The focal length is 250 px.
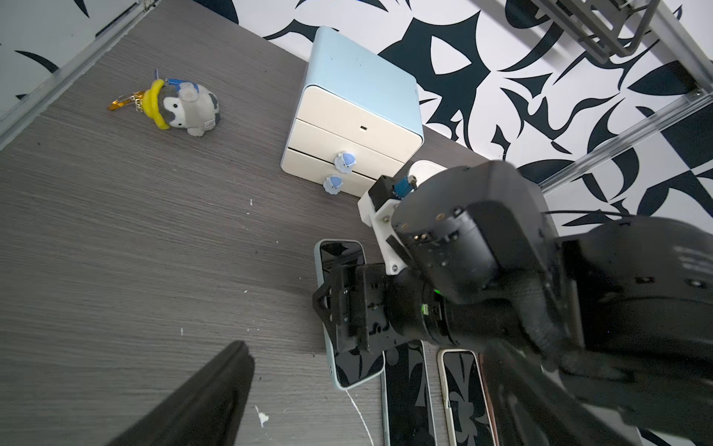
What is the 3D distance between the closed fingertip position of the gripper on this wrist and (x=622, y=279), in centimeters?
12.8

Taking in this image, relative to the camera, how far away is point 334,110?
1.018 ft

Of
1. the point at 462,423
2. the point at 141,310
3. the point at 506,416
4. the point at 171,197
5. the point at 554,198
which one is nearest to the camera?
the point at 506,416

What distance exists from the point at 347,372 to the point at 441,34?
2.066ft

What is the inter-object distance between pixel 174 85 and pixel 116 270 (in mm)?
225

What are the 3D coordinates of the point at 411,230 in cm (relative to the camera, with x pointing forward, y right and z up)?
(13.2, 2.6, -0.8)

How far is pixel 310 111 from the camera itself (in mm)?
311

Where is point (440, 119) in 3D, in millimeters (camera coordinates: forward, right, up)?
(712, 222, 256)

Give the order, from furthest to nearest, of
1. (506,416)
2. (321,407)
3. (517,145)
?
1. (517,145)
2. (321,407)
3. (506,416)

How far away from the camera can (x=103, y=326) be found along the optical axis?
0.239 metres

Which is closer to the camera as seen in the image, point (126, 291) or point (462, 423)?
point (126, 291)

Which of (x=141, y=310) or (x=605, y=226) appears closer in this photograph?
(x=605, y=226)

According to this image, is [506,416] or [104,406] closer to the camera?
[506,416]

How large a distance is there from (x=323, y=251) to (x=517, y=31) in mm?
614

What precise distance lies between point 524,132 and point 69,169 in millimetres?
953

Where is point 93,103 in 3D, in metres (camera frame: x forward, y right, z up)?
(0.325, -0.353, 0.137)

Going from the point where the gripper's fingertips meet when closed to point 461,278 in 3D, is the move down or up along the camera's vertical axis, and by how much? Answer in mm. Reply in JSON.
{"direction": "up", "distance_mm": 18}

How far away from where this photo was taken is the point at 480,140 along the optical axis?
2.510ft

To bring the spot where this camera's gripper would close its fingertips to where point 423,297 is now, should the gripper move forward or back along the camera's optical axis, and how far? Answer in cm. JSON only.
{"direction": "forward", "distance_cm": 9.0}

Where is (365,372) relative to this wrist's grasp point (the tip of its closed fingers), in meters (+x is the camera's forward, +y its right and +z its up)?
(0.178, 0.003, -0.111)

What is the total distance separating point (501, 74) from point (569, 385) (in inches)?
26.64

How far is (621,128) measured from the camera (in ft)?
2.365

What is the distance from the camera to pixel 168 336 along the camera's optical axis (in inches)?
10.11

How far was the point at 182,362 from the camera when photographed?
25.3cm

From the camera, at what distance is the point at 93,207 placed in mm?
276

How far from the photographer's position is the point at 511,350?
0.087 m

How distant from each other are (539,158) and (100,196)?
40.93 inches
